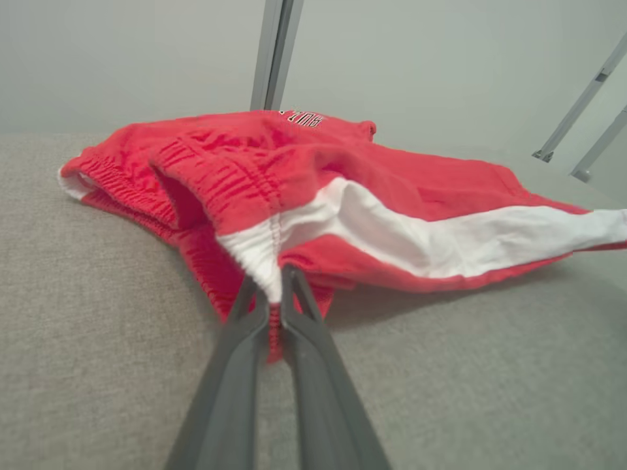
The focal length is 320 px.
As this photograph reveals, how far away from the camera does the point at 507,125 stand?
990mm

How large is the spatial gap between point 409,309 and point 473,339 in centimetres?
3.7

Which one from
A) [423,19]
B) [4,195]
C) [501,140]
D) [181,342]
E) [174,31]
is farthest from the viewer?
[501,140]

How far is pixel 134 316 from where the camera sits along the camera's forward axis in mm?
131

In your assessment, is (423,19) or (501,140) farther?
(501,140)

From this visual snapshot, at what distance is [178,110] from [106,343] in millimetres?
524

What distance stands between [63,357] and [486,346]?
0.202 m

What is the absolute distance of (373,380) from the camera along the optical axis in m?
0.143

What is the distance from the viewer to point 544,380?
0.172 m

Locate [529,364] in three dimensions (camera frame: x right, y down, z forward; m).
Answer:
(0.116, 0.070, 0.177)

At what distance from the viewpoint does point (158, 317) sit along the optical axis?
134 mm

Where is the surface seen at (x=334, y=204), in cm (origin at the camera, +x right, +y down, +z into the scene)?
(0.8, -1.1, 11.8)

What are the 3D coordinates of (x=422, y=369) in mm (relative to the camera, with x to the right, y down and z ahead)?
(52, 65, 155)

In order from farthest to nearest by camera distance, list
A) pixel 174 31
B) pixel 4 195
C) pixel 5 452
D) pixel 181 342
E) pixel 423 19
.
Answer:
pixel 423 19 > pixel 174 31 > pixel 4 195 > pixel 181 342 > pixel 5 452

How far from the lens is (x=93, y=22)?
416mm

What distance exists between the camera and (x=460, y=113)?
34.48 inches

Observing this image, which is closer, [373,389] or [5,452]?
[5,452]

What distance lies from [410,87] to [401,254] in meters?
0.713

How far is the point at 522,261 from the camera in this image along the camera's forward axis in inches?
8.32

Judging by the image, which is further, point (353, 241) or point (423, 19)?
point (423, 19)

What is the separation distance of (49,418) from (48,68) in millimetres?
531

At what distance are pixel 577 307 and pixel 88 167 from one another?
33.0cm

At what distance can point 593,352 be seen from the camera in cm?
20.0
